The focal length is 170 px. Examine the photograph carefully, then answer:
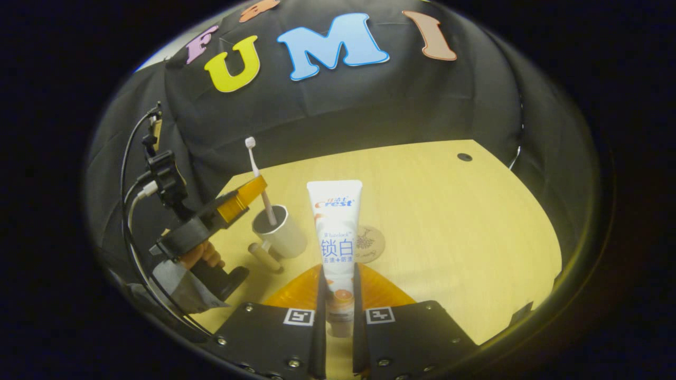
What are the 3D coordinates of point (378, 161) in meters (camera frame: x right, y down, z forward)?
(0.135, -0.129, 0.556)

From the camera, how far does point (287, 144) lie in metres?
0.67

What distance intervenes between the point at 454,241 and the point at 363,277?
10.32 inches

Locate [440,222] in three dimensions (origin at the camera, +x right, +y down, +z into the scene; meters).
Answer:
(0.218, 0.067, 0.313)

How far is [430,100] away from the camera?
1.438 feet

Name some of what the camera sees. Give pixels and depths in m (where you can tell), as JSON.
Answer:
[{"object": "toothbrush", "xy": [262, 194]}, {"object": "coaster", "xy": [369, 244], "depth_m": 0.322}, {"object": "toothpaste", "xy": [336, 237], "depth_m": 0.119}, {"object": "cup", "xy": [281, 236], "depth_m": 0.278}]

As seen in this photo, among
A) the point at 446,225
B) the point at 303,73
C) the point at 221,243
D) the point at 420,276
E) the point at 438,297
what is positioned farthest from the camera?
the point at 303,73

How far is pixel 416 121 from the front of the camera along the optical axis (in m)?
0.52

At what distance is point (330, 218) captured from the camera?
0.388 feet

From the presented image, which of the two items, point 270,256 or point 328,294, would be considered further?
point 270,256

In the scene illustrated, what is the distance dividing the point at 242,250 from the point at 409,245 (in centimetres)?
39.7

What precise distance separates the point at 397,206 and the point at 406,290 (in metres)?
0.22

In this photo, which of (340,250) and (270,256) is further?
(270,256)

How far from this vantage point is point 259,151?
70.2cm

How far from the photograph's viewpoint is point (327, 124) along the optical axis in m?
0.59

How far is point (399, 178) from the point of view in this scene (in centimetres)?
46.0

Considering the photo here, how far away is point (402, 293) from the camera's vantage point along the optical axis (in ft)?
0.29

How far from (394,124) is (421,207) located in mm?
371
